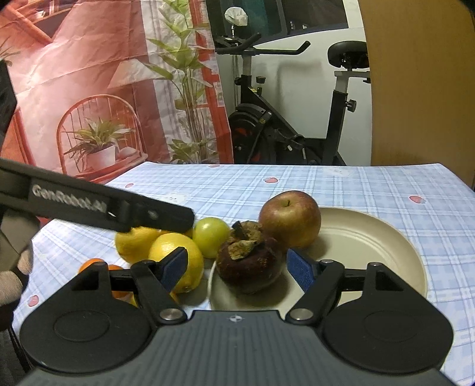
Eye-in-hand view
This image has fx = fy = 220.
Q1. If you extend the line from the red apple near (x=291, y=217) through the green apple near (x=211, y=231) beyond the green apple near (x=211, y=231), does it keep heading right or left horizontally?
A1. left

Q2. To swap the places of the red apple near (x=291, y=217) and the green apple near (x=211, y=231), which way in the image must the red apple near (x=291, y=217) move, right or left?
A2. left

